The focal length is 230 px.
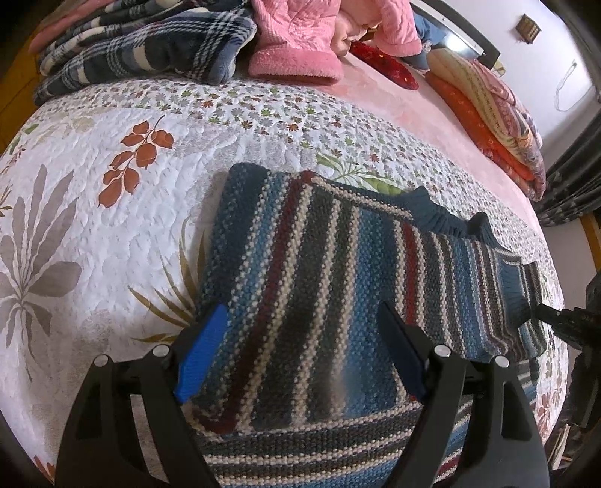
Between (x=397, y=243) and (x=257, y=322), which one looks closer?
(x=257, y=322)

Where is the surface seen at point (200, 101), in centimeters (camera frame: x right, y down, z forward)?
(-11.4, -16.2, 20.3)

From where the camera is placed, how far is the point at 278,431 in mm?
99

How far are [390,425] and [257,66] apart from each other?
1.353 ft

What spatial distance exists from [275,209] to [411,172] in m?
0.20

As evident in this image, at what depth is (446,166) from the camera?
326mm

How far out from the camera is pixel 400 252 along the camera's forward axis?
0.18 m

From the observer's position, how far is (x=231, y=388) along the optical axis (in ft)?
0.34

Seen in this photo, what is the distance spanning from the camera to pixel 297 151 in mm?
214

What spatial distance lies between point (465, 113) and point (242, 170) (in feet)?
2.71

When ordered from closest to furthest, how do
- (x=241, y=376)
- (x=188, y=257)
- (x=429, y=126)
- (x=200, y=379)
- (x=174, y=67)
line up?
1. (x=200, y=379)
2. (x=241, y=376)
3. (x=188, y=257)
4. (x=174, y=67)
5. (x=429, y=126)

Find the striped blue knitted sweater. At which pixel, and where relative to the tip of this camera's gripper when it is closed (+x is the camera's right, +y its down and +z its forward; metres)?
(338,285), offset (0.025, -0.008, 0.022)

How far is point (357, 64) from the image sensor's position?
0.47m

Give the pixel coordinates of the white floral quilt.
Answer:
(94, 225)

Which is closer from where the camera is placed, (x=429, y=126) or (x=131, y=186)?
(x=131, y=186)

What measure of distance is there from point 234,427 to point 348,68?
629 millimetres

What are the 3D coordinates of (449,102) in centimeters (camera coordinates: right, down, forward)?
(56.2, -54.7, 60.8)

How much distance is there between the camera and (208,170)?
174mm

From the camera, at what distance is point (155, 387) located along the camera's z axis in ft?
0.16
